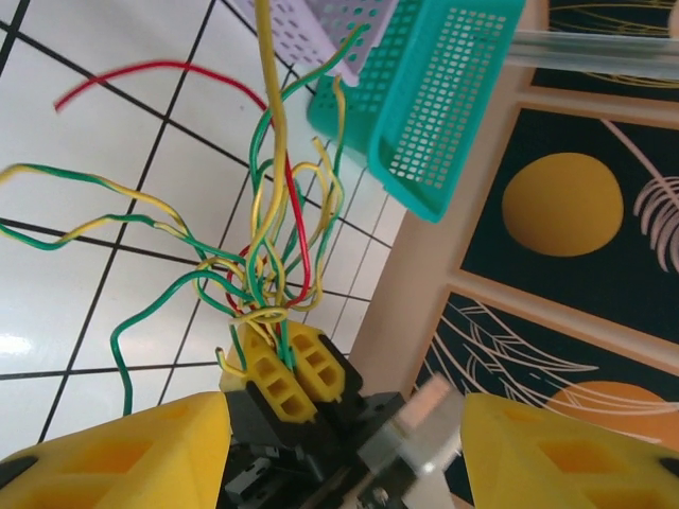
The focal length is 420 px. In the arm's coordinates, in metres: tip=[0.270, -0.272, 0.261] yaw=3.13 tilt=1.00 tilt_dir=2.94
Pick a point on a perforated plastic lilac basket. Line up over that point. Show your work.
Perforated plastic lilac basket: at (310, 27)
Spot straight below the gripper: left of the image
Offset right in the image ≈ 0.208 m
Offset up in the image ≈ 0.045 m
Image right, in the arm's axes = (cos(yaw), sin(yaw)) = (cos(3.13), sin(3.13)) = (-1.000, 0.012)
Image up, in the arm's axes = (-sin(yaw), cos(yaw)) = (-0.012, -1.000)
Move = offset right × image right + offset up × image up = 0.208 × (-1.000, 0.012) + 0.045 × (-0.012, -1.000) = (-0.209, -0.043) m
Goal = tip + move = (0.270, -0.272) + (-0.209, -0.043) = (0.061, -0.315) m
Distance to move = √((-0.209)² + (-0.043)²) = 0.213 m
Already lined up (within 0.02 m)? 0.213 ≥ 0.02, so no
